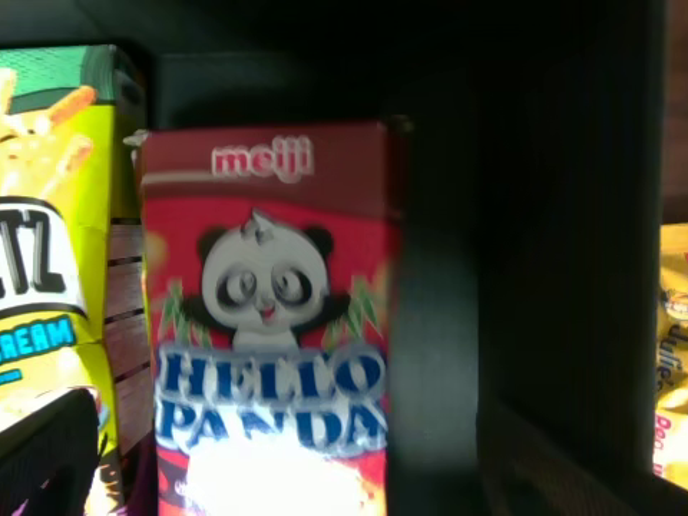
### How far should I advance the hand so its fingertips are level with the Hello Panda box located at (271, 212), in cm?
3.3

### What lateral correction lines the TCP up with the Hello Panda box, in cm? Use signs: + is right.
-0.2

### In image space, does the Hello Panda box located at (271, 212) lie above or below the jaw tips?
above

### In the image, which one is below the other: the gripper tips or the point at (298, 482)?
the point at (298, 482)

